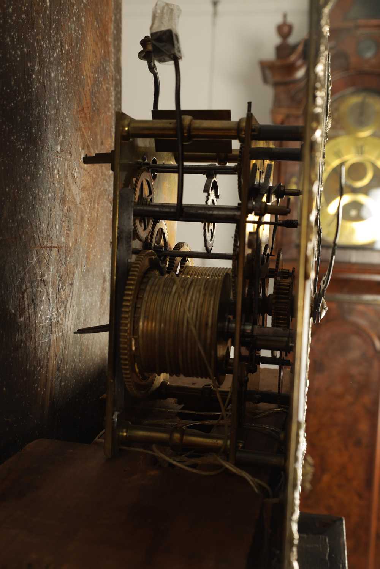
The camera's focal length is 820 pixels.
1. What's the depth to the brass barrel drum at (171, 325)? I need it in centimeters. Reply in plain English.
The camera sees the brass barrel drum at (171, 325) at a depth of 39.3cm.
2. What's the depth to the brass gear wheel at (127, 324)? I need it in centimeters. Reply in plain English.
The camera sees the brass gear wheel at (127, 324) at a depth of 38.8cm.
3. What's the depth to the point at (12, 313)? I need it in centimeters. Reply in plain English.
The camera sees the point at (12, 313) at a depth of 41.4cm.
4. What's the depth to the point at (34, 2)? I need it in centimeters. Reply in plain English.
The camera sees the point at (34, 2) at a depth of 41.6cm.
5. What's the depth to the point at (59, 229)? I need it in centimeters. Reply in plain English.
The camera sees the point at (59, 229) at a depth of 46.0cm.
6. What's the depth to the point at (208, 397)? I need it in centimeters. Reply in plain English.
The camera sees the point at (208, 397) at a depth of 47.3cm.
